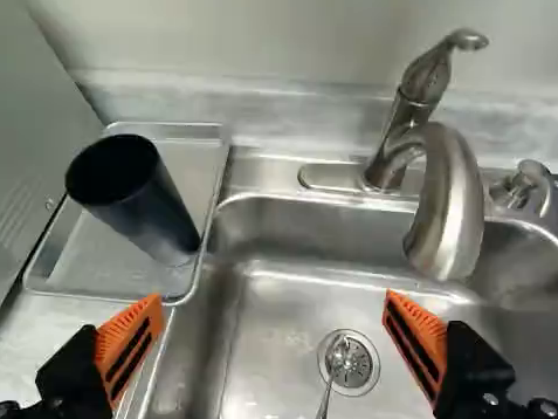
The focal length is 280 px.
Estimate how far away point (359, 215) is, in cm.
45.0
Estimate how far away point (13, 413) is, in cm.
10.1
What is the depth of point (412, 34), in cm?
35.7
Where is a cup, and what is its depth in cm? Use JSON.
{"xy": [117, 178], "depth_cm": 30.0}
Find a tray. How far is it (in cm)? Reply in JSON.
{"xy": [81, 258], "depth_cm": 40.4}
